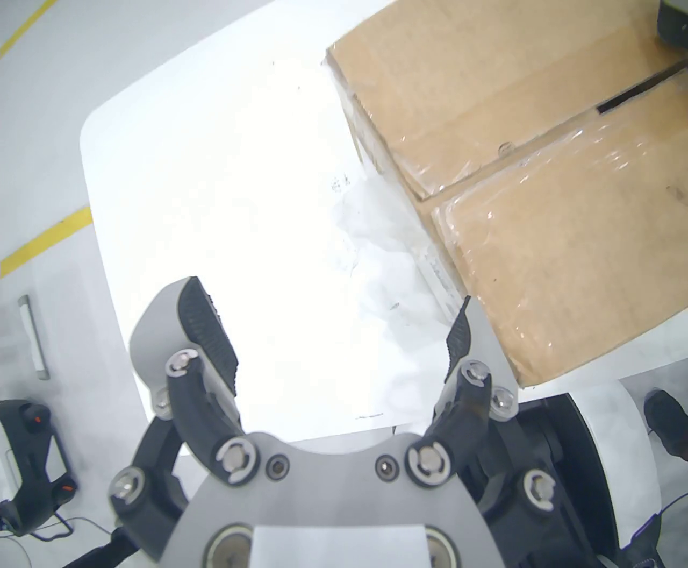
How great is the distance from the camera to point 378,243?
1.039 feet

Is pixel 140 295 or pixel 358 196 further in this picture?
pixel 140 295

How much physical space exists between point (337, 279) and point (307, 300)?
0.049m

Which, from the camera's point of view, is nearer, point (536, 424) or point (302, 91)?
point (302, 91)

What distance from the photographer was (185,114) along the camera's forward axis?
14.08 inches

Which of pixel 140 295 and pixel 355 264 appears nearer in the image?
pixel 355 264

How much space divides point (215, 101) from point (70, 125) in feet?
4.753

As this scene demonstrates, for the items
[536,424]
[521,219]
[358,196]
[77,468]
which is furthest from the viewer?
[77,468]

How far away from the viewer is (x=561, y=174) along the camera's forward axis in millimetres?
136

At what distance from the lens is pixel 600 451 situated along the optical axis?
498 millimetres

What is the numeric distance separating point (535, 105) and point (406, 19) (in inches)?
3.76

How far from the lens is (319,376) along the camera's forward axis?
0.341 m

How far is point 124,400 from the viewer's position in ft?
3.773

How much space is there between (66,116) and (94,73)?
25.4 cm

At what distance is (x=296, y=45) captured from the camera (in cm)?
32.0

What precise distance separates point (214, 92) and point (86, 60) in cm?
152.2

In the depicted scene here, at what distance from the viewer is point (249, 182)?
34.4 cm

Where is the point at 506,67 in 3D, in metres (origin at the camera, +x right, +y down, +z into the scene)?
(0.101, -0.129, 0.140)

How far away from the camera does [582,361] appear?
0.475 feet

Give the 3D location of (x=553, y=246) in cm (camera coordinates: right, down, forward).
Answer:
(12.3, -2.3, 13.9)

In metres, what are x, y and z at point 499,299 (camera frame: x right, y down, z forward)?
(0.096, 0.008, 0.147)

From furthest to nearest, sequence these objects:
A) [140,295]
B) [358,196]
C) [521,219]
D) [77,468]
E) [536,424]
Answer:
[77,468]
[536,424]
[140,295]
[358,196]
[521,219]

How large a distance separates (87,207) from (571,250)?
1643mm
